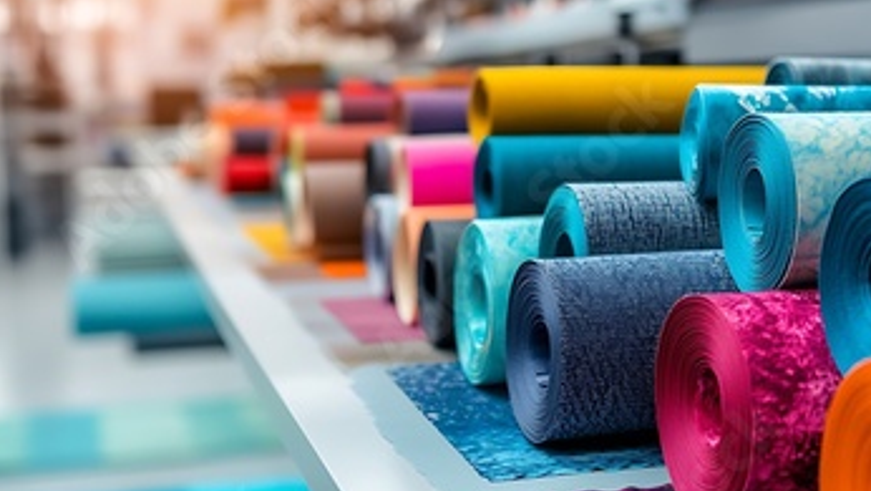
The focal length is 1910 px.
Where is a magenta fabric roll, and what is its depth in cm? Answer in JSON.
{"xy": [743, 399], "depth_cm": 115.6}
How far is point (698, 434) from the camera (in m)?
1.22
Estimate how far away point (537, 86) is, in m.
1.62
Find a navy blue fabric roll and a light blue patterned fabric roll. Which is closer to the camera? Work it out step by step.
Navy blue fabric roll: at (595, 338), depth ≈ 129.5 cm
Light blue patterned fabric roll: at (489, 290), depth ≈ 143.6 cm
Compare the depths: 129.5 < 143.6
Closer: navy blue fabric roll
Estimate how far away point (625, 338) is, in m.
1.30
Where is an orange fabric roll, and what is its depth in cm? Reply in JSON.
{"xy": [411, 253], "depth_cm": 169.2}
